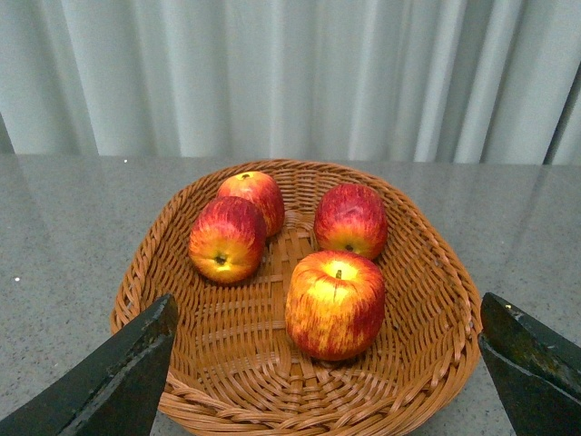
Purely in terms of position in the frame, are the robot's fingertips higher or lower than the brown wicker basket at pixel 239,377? higher
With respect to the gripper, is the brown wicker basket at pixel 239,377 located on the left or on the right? left
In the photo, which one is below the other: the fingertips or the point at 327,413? the point at 327,413
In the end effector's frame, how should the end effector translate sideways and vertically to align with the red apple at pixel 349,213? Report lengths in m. 0.044 m to the right, then 0.082 m down
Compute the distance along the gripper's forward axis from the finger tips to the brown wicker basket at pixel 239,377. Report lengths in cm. 8.1 cm
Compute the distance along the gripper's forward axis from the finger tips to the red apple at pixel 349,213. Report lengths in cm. 20.2 cm
